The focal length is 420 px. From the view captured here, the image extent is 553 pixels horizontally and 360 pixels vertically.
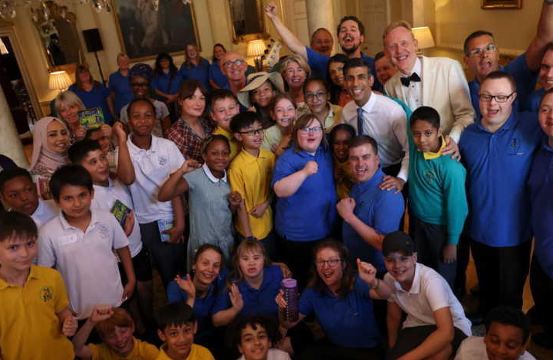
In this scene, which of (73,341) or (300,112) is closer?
(73,341)

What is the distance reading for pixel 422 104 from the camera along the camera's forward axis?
3157 millimetres

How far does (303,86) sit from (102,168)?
1.67 metres

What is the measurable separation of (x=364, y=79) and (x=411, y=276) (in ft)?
4.52

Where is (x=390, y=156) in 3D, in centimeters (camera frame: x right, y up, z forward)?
(88, 18, 324)

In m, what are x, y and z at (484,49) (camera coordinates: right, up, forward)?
(1.52, 0.95, 3.06)

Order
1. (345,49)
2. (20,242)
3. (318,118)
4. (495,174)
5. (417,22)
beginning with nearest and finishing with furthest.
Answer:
(20,242) < (495,174) < (318,118) < (345,49) < (417,22)

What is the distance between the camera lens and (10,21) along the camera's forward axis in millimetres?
8984

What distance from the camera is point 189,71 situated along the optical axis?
7.60 metres

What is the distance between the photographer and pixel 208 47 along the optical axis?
10242 millimetres

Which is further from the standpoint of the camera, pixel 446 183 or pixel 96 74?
pixel 96 74

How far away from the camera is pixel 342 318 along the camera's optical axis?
2684 mm

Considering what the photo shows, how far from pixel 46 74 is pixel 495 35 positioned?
8991 millimetres

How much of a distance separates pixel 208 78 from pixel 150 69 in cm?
113

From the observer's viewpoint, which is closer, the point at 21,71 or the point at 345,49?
the point at 345,49

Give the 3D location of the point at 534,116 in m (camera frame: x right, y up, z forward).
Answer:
(1.51, 0.37, 2.44)

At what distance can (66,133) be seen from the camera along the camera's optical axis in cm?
324

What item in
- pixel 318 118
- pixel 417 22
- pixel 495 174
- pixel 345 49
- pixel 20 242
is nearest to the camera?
pixel 20 242

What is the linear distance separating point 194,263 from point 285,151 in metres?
1.01

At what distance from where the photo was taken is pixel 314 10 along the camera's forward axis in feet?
20.4

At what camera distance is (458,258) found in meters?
3.24

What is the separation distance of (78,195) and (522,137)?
2.63 m

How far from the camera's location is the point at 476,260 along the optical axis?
287 cm
